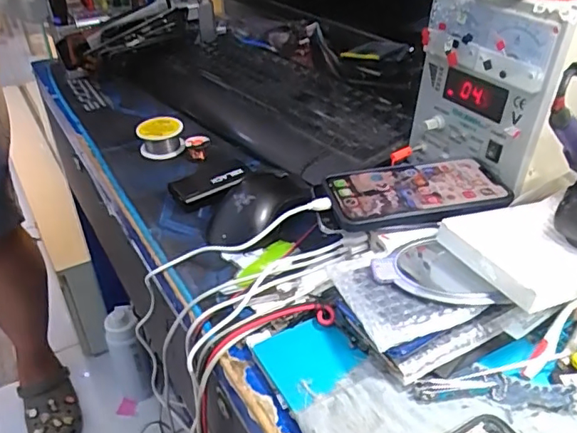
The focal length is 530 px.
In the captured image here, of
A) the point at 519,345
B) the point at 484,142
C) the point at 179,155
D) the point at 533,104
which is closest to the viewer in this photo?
the point at 519,345

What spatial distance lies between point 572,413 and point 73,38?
2.549ft

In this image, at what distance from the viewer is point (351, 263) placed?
17.29 inches

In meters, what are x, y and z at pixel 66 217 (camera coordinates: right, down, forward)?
(-0.629, 0.003, 1.509)

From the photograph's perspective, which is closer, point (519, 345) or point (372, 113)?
point (519, 345)

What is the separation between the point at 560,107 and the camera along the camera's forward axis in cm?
35.1

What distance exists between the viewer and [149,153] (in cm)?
66.2

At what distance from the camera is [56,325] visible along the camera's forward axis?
140.8cm

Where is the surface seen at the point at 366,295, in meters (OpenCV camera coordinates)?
(0.059, 0.061, 0.406)

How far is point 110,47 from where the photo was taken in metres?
0.812

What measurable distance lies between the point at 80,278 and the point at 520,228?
3.552 ft

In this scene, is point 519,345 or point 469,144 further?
point 469,144

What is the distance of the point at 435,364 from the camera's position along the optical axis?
0.382 metres

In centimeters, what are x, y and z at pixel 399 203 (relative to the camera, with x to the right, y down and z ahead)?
(9.9, -1.2, 47.4)

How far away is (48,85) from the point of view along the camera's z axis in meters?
0.840

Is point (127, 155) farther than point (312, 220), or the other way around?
point (127, 155)

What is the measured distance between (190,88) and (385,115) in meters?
0.329

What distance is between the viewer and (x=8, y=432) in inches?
53.50

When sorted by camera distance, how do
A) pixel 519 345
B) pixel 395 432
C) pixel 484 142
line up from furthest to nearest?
pixel 484 142, pixel 519 345, pixel 395 432

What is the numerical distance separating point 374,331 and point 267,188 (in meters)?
0.224

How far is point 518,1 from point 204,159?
14.67 inches

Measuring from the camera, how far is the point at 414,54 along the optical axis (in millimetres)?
676

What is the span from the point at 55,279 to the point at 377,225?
103.3 centimetres
